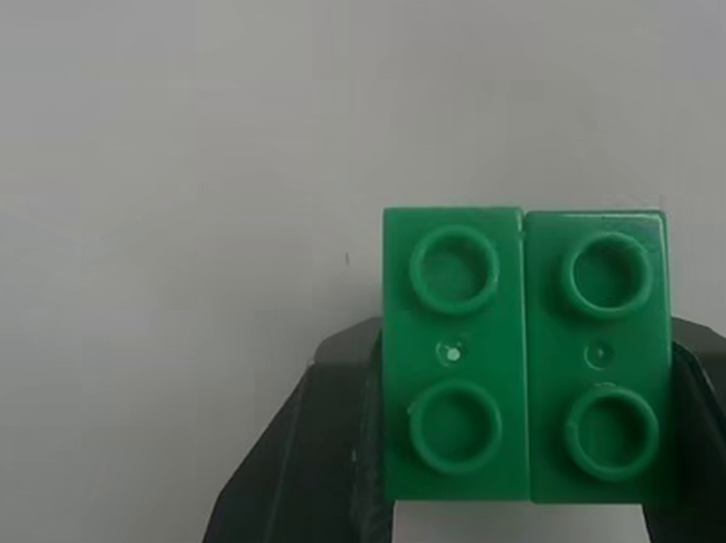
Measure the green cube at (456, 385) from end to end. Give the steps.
True size: about 3.3 cm
Opposite edges: (456, 210), (456, 498)
Apparent size = 498 - 210 = 288 px
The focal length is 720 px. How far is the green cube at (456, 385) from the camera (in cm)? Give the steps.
Depth = focal length * true size / apparent size = 720 * 3.3 / 288 = 8.2 cm
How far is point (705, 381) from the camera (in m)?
0.075
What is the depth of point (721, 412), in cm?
7.0
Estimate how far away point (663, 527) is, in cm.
8.0
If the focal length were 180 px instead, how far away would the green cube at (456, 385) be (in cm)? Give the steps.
Depth = focal length * true size / apparent size = 180 * 3.3 / 288 = 2.1 cm
